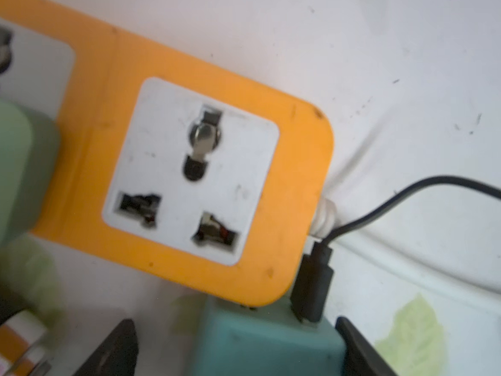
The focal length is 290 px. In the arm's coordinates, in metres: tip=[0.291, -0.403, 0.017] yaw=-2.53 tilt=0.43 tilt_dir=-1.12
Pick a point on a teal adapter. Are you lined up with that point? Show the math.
Teal adapter: pixel (262, 368)
Spot straight below the gripper: (237, 336)
Offset right in the picture ≈ 0.005 m
Offset up in the picture ≈ 0.007 m, after correcting for the viewing angle (in raw pixels, the point is below the landing spot)
Picture right, in the arm's axes = (cos(yaw), sin(yaw)) = (cos(-2.53), sin(-2.53)) = (-0.819, -0.574)
Picture up, in the arm's axes = (-sin(yaw), cos(yaw)) = (0.574, -0.819)
Move = offset right × picture right + offset up × picture up = 0.005 × (-0.819, -0.574) + 0.007 × (0.574, -0.819) = (0.000, -0.009) m
Target = tip + move = (0.291, -0.403) + (0.000, -0.009) = (0.291, -0.412) m
Distance to move = √(0.000² + (-0.009)²) = 0.009 m
Lined up (within 0.02 m)? 0.009 < 0.02, so yes
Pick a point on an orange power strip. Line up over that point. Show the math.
Orange power strip: pixel (102, 104)
Spot straight below the gripper: (237, 336)
Offset right in the picture ≈ -0.033 m
Offset up in the picture ≈ 0.067 m
Picture right, in the arm's axes = (cos(yaw), sin(yaw)) = (cos(-2.53), sin(-2.53)) = (-0.819, -0.574)
Picture up, in the arm's axes = (-sin(yaw), cos(yaw)) = (0.574, -0.819)
Move = offset right × picture right + offset up × picture up = -0.033 × (-0.819, -0.574) + 0.067 × (0.574, -0.819) = (0.065, -0.036) m
Target = tip + move = (0.291, -0.403) + (0.065, -0.036) = (0.356, -0.439) m
Distance to move = √(0.065² + (-0.036)²) = 0.074 m
Lined up already (within 0.02 m)? 0.074 ≥ 0.02, so no
